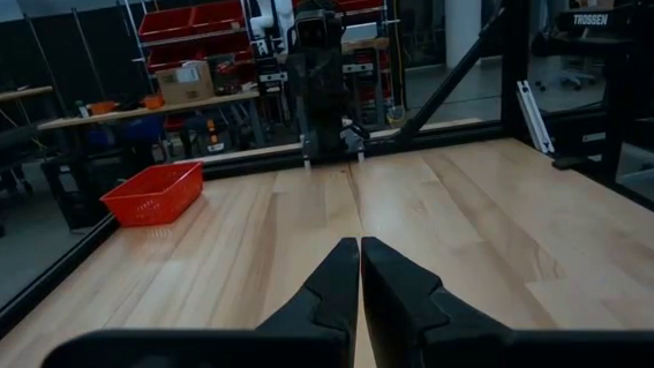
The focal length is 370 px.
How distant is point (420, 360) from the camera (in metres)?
0.06

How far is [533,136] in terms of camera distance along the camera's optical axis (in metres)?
0.67

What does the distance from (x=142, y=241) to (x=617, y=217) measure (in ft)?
2.04

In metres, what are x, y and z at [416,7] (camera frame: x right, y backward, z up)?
(1.095, -4.542, 2.143)

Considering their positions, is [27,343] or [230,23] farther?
[230,23]

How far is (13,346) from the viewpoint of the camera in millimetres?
371

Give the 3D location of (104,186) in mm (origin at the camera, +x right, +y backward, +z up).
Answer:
(-1576, -2654, -17)

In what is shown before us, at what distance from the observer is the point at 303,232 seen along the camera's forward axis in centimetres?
50.1

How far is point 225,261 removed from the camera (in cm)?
46.1

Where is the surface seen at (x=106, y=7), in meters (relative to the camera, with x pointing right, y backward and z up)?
(-2.325, -3.983, 1.863)

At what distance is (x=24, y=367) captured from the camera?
34.0 cm

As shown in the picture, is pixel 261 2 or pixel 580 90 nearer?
pixel 261 2

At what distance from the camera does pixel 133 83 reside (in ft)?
13.26

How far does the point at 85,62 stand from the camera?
400.0 cm

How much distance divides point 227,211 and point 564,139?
2.169 feet

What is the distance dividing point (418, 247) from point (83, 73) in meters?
4.66

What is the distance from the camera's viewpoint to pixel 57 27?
394.7 cm

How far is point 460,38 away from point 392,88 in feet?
4.35

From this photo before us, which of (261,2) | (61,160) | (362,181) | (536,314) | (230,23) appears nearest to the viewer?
(536,314)

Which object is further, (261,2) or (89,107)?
(89,107)

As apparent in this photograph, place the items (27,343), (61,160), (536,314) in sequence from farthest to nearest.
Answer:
(61,160), (27,343), (536,314)

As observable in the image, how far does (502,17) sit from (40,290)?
2.691ft

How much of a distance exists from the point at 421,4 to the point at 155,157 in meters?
3.54
